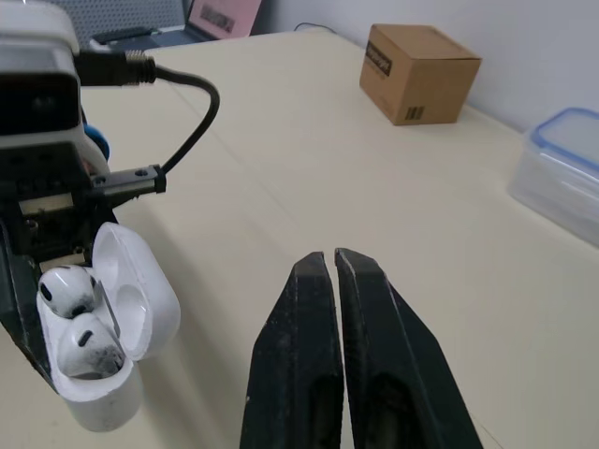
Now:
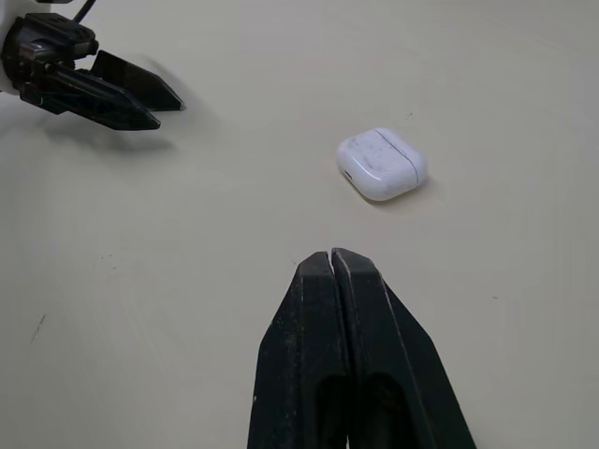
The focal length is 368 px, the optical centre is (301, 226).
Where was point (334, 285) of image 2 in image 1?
on the gripper
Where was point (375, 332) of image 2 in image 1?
on the gripper
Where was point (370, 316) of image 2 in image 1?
on the gripper
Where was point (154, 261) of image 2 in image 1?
out of view
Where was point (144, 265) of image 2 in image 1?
out of view
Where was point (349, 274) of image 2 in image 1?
on the gripper
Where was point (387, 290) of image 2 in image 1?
on the gripper
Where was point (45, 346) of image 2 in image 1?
out of view
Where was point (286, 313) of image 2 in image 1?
on the gripper
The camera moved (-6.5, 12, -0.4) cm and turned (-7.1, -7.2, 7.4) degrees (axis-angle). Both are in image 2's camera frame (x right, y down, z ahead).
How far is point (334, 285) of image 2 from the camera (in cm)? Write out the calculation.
Match in image 1: it moves with the camera, so can't triangulate
Estimated depth: about 7.4 cm
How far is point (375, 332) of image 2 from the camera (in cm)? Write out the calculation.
Match in image 1: it moves with the camera, so can't triangulate
Estimated depth: about 6.3 cm
